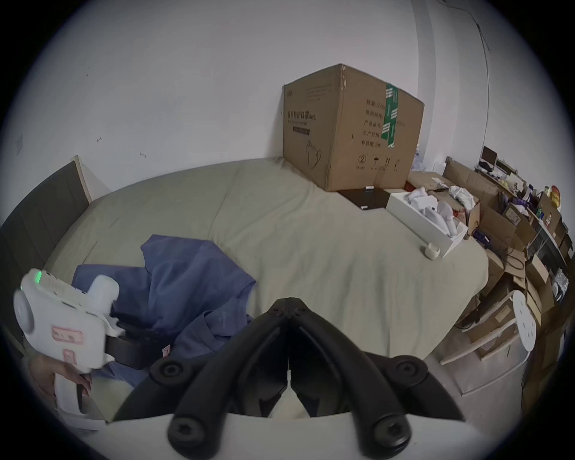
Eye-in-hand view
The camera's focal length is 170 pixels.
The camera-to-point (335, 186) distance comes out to 646 mm.
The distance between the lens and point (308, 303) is 273 mm.
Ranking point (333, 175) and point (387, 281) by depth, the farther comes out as point (333, 175).
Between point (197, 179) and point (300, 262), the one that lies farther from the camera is point (197, 179).
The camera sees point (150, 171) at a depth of 813 mm.
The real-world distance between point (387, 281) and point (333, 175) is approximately 444 mm.
